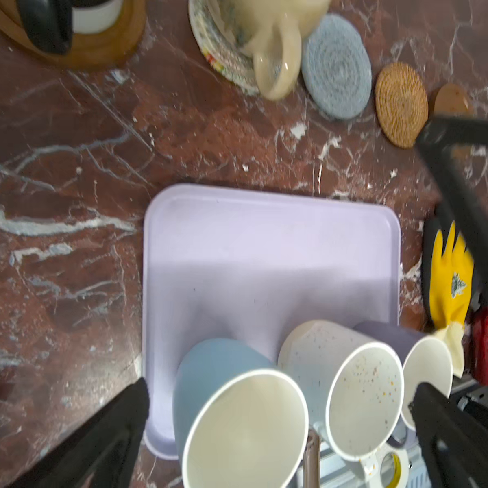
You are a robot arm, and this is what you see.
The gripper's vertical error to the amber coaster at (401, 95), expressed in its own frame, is 3.5 inches up.
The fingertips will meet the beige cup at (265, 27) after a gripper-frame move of 0.3 inches left, 5.1 inches up and 7.5 inches forward.
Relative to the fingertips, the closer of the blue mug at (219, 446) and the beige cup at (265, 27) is the blue mug.
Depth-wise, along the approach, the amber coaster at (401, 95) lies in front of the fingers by 14.1 inches.
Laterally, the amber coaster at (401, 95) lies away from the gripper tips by 6.8 inches right.
